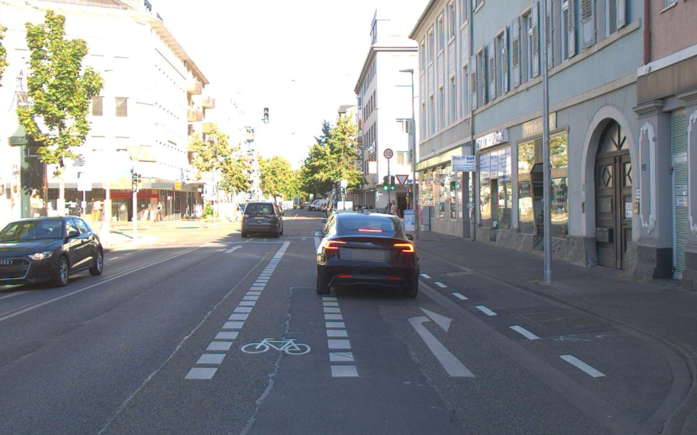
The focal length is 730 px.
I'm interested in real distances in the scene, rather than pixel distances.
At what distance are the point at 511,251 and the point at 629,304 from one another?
41.3ft

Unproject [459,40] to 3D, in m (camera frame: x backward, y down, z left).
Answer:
(-32.08, -7.43, -4.89)

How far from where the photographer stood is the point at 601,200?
57.5 ft

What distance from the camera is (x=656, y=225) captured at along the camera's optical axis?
46.0 ft

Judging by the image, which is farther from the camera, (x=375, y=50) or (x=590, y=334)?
(x=375, y=50)

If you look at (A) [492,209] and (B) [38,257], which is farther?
(A) [492,209]

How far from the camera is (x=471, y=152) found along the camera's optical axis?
2952 cm

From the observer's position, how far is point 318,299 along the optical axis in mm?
12763

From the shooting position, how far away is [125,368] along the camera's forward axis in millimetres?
7197

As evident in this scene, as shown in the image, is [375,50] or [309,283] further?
[375,50]

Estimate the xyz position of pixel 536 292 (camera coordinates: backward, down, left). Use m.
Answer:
(-12.94, 1.26, -3.30)

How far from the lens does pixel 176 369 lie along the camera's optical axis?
7.15 metres

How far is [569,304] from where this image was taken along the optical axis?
11.4 metres

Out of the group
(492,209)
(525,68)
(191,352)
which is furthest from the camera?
(492,209)

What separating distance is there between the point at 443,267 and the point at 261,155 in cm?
4795

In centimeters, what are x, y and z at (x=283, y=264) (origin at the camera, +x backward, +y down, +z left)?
(-2079, 126, 184)

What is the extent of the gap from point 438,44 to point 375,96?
1433 inches

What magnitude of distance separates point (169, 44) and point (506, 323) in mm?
63257

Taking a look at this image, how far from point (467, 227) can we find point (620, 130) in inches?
613

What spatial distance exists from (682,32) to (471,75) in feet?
53.5

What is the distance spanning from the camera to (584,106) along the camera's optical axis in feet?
57.9

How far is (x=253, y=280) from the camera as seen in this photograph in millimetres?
15752

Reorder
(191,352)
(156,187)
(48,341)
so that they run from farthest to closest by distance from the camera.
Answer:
(156,187) > (48,341) > (191,352)
